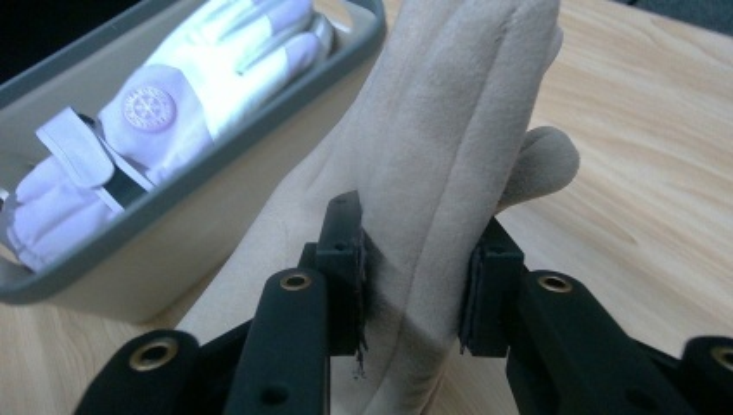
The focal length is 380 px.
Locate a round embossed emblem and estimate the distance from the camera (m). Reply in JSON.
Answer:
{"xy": [149, 106], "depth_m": 0.235}

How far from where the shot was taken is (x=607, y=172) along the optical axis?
9.34 inches

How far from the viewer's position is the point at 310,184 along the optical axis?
129 millimetres

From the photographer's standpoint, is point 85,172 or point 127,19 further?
point 127,19

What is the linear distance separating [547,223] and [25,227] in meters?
0.314

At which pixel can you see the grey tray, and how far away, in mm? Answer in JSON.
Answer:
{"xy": [258, 163], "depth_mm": 216}

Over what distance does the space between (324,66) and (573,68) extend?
0.662 feet

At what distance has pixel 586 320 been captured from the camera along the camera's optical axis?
0.060 metres

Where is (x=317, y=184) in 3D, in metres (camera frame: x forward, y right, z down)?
(0.127, -0.016, -0.008)

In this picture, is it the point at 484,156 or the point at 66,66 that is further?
the point at 66,66

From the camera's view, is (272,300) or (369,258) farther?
(369,258)

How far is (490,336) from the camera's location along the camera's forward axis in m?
0.079

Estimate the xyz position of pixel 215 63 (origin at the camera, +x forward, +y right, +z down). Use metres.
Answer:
(0.242, -0.098, -0.093)

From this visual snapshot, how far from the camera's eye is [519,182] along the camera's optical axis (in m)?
0.103

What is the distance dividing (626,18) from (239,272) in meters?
0.359

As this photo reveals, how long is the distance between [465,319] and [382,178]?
36 millimetres

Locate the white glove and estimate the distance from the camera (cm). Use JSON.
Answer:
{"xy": [173, 95], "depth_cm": 23.9}

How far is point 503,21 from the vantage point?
0.067 meters

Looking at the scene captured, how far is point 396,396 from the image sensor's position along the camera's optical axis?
3.53 inches

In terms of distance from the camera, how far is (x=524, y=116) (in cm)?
7.2
